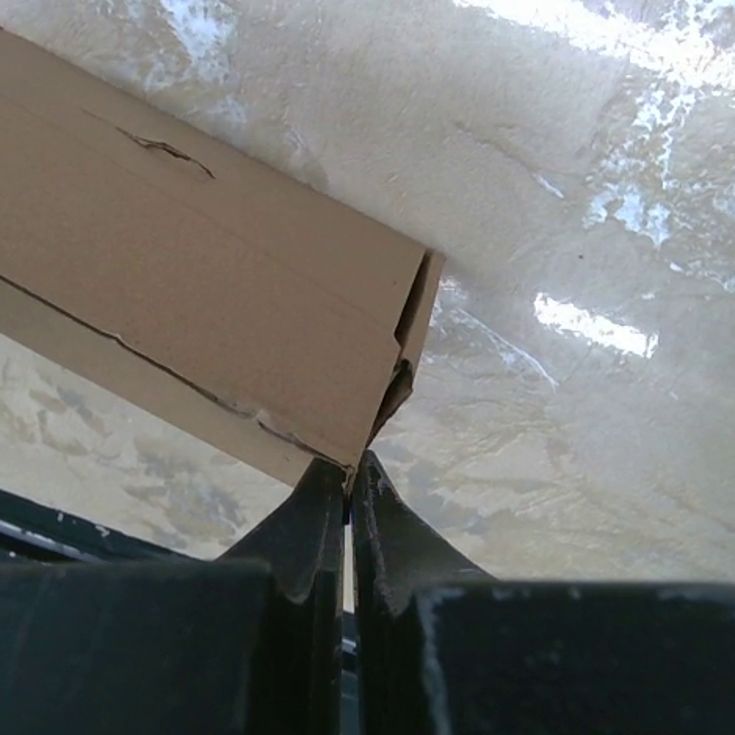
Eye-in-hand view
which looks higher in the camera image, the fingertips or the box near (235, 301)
the box near (235, 301)
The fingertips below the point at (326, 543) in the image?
no
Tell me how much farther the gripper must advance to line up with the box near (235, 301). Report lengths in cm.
3.6 cm
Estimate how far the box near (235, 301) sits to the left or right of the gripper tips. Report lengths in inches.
left 1.1 in
